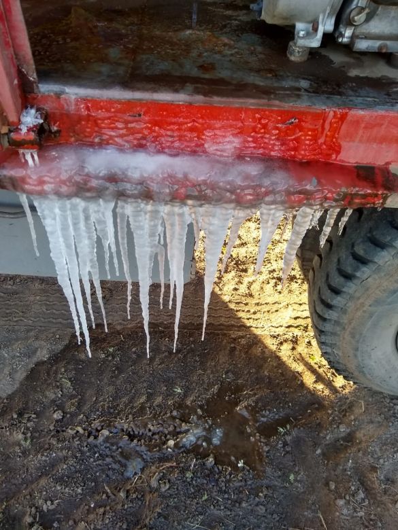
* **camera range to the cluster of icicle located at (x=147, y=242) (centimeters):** 124.0
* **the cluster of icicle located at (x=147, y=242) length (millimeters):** 530
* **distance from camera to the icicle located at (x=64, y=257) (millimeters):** 1268
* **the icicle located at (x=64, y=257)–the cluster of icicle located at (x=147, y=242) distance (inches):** 6.2
